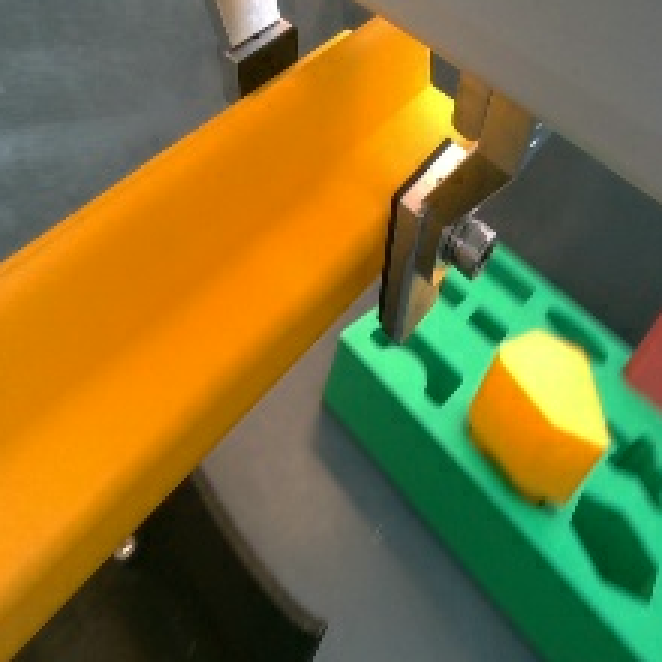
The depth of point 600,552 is 31.3 cm.
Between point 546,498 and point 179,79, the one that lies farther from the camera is point 179,79.
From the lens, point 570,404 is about 26.2 cm away.
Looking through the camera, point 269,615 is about 19.7 cm away.
